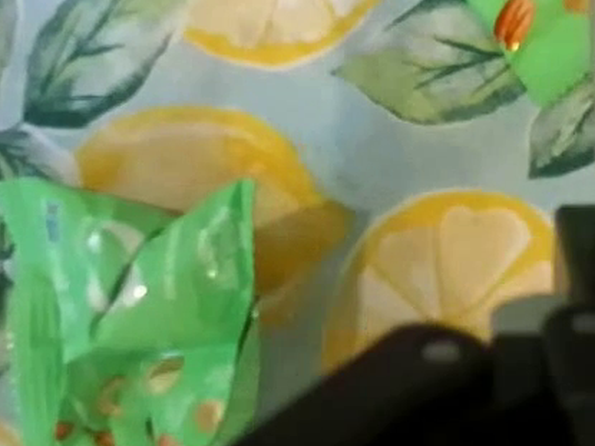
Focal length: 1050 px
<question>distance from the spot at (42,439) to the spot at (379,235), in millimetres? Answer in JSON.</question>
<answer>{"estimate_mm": 103}</answer>
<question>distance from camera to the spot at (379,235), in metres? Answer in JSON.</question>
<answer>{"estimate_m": 0.283}</answer>
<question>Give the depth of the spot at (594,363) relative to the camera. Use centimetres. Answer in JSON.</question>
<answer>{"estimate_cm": 11.6}</answer>
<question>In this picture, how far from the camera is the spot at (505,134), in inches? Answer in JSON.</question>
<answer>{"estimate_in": 10.9}</answer>
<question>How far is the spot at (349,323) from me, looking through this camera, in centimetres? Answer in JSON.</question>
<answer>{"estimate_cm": 28.4}</answer>
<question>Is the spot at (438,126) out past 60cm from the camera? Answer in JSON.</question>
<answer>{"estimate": false}</answer>
